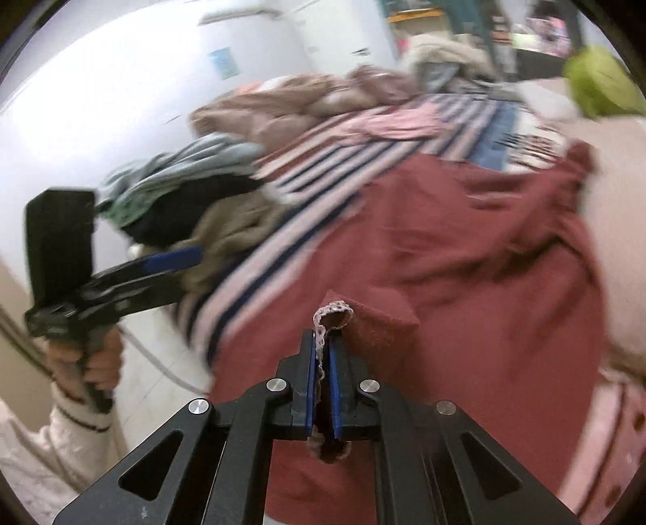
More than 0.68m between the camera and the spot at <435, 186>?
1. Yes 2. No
2
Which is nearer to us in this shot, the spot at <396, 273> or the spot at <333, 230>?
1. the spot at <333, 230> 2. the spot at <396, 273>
2
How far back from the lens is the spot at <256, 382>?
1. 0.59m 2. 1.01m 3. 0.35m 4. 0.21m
4
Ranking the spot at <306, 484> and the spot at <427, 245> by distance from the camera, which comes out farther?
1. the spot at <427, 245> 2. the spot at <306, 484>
1
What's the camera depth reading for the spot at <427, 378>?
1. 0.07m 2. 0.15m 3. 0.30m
2
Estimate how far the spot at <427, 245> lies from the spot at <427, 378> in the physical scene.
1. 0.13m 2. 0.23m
1
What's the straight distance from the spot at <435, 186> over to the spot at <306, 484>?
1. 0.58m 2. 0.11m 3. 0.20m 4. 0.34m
4
